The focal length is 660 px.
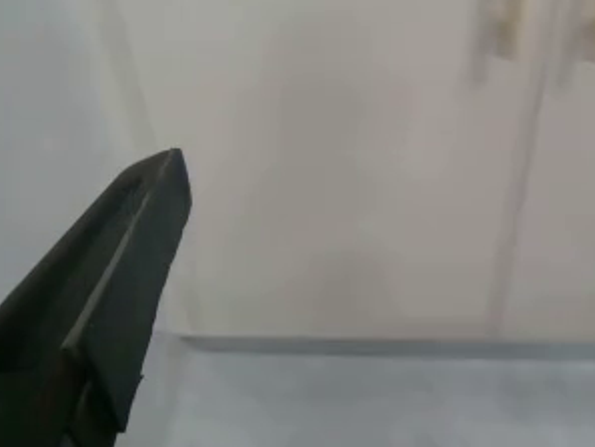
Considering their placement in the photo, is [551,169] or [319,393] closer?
[551,169]

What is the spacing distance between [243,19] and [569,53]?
1.008ft

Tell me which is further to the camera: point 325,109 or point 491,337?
point 491,337

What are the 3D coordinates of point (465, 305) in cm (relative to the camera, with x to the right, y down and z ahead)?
(22.5, 10.8, 84.6)

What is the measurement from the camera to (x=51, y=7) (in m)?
0.587

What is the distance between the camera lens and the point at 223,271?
833 mm

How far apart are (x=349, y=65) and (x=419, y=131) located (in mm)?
105

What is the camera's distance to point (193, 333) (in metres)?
0.923

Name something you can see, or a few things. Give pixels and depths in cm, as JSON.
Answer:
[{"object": "double cabinet doors", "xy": [549, 71], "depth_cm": 60.2}]

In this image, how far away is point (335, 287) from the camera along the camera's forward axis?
2.756 ft

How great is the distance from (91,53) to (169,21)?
0.288 ft

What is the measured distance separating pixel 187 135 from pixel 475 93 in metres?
0.299

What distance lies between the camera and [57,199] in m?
0.623

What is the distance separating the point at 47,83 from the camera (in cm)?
59.1

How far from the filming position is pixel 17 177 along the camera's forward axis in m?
0.564

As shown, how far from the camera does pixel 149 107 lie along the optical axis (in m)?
0.677

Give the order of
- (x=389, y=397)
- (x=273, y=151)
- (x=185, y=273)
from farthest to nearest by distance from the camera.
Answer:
(x=389, y=397) → (x=185, y=273) → (x=273, y=151)

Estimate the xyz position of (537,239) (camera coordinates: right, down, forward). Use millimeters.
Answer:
(291, 19, 756)
